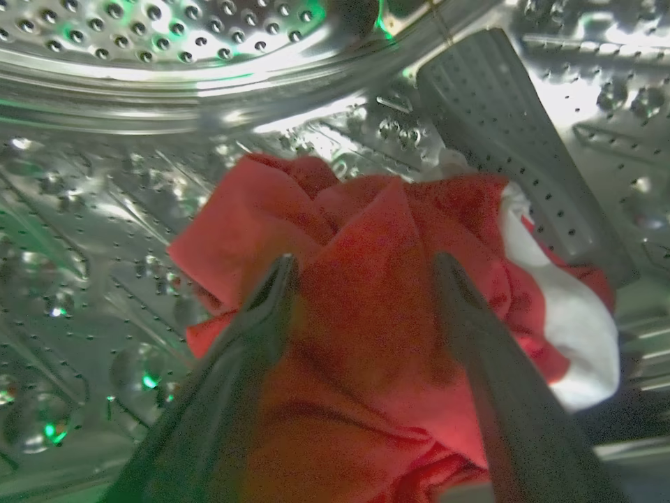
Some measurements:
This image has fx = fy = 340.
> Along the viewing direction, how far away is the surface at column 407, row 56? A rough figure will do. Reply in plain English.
In camera coordinates, the surface at column 407, row 56 has a depth of 247 mm.
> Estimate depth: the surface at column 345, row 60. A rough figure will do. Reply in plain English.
The estimated depth of the surface at column 345, row 60 from the camera is 256 mm.
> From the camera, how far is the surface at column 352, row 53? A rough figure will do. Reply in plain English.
The distance between the lens and the surface at column 352, row 53 is 256 mm.
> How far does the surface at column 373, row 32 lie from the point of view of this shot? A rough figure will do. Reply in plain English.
From the lens, the surface at column 373, row 32 is about 249 mm away.
